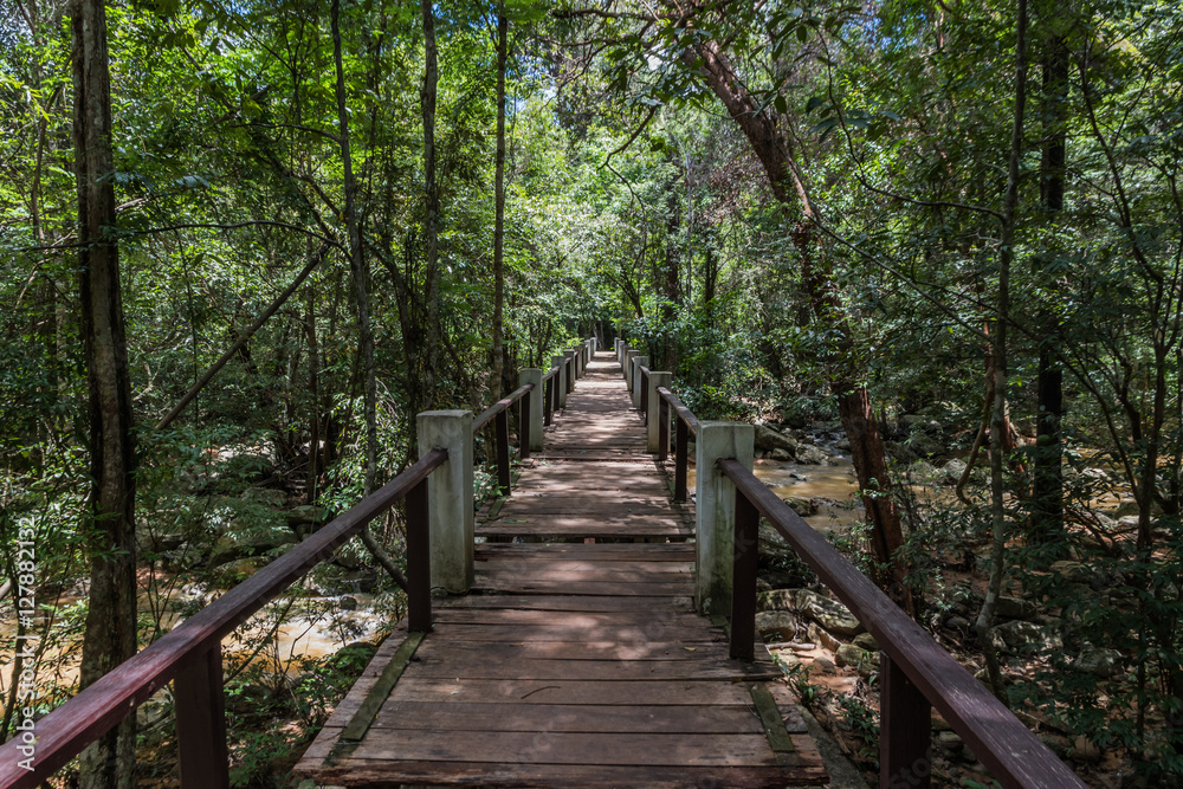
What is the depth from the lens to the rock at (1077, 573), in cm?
395.5
